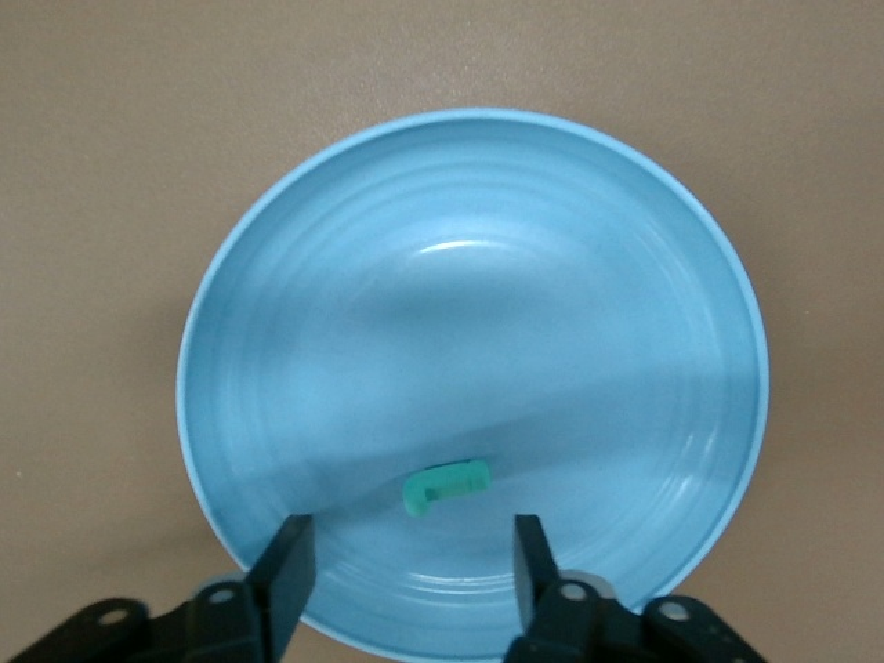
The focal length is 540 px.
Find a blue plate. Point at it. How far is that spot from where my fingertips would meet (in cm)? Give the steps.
Where the fingertips would meet: pixel (412, 540), depth: about 16.4 cm
Blue plate: pixel (486, 283), depth: about 18.5 cm
Ahead = object depth - fingertip depth = 18.5 - 16.4 = 2.1 cm
Right of the fingertips: about 2.4 cm
Down from the fingertips: about -8.1 cm
Total distance = sqrt(ahead^2 + right^2 + down^2) = sqrt(2.1^2 + 2.4^2 + (-8.1)^2) = 8.7 cm
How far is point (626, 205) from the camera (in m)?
0.18
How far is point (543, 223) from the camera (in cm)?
18.2
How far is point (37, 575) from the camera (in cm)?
21.3
